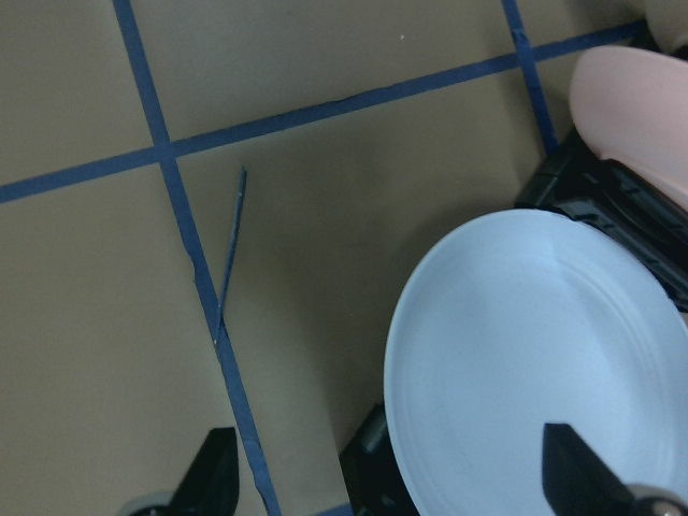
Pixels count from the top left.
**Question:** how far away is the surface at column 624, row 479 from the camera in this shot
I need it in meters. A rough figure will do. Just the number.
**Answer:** 0.29

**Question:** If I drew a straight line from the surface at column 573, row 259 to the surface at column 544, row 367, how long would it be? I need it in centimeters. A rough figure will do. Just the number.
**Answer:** 7

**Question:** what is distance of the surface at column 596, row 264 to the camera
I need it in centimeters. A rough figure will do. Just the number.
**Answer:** 29

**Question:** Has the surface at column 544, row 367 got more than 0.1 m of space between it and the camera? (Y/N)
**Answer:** Y.

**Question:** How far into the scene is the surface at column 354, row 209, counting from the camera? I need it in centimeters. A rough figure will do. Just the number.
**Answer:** 31

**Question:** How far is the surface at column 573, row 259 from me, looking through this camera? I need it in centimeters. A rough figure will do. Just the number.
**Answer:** 29

